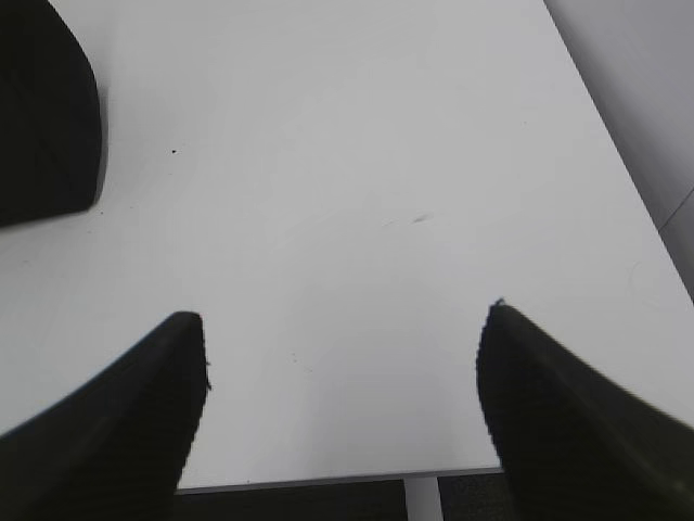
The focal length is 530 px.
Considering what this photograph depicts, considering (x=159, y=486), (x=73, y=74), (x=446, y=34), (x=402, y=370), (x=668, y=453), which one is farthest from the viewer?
(x=446, y=34)

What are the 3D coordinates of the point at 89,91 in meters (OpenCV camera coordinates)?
(-0.201, -0.115, 0.414)

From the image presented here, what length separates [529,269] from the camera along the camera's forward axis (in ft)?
1.225

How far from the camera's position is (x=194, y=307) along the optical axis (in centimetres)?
35.9

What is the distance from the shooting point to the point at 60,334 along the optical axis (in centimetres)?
34.9

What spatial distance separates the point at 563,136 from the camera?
1.453ft

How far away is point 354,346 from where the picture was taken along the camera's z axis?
34.3cm

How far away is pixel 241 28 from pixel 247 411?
0.374 m

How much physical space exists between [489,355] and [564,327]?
26.3cm

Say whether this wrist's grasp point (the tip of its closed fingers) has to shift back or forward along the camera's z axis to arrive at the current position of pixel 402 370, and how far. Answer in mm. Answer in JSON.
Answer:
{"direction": "forward", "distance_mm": 213}

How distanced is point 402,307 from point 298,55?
0.274m

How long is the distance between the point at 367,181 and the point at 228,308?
0.145m

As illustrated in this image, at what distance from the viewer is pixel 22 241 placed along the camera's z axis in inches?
15.40

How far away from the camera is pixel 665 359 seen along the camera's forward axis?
13.32 inches

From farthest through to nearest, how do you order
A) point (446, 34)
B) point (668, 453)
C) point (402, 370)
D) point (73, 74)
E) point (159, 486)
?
point (446, 34), point (73, 74), point (402, 370), point (159, 486), point (668, 453)

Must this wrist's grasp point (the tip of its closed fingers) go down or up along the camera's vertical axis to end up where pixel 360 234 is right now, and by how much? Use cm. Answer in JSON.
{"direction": "up", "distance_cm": 3.0}

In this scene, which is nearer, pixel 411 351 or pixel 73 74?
pixel 411 351

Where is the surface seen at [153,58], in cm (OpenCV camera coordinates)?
(-18.3, -17.1, 50.2)

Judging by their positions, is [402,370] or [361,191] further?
[361,191]

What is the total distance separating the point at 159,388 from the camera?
0.094 metres

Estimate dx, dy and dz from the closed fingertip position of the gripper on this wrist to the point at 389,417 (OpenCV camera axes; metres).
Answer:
(0.025, 0.080, 0.197)

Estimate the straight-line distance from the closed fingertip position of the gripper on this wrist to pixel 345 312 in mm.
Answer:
236

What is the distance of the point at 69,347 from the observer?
34.4 cm

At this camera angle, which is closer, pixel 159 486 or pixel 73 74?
pixel 159 486

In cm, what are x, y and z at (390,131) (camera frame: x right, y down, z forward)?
(3.5, -9.2, 44.8)

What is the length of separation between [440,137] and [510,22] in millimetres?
173

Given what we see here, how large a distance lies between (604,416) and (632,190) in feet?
1.273
